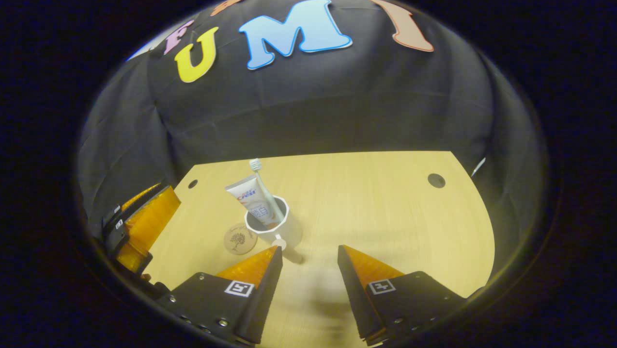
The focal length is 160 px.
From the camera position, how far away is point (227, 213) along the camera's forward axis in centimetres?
35.2

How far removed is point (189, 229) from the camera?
1.050 ft

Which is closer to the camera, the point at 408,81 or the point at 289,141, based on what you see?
the point at 408,81

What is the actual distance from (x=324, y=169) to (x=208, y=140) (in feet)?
1.993

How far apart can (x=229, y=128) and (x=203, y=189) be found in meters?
0.305

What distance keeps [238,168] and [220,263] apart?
1.277 feet

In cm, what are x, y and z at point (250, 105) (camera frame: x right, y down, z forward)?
(-21.1, -28.7, 48.4)

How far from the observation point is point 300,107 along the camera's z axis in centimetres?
46.2

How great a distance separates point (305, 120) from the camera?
490mm

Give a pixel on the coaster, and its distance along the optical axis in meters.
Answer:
(240, 240), 0.279 meters

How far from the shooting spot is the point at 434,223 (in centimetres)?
22.3

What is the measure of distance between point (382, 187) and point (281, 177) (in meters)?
0.280

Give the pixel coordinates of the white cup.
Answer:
[272, 227]

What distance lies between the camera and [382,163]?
412 mm

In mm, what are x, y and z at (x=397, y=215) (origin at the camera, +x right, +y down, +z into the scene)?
(183, 95, 266)

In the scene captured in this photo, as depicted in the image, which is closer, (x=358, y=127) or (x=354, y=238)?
(x=354, y=238)

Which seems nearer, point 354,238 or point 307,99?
point 354,238

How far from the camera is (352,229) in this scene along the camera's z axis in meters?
0.265

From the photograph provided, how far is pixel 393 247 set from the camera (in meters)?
0.215
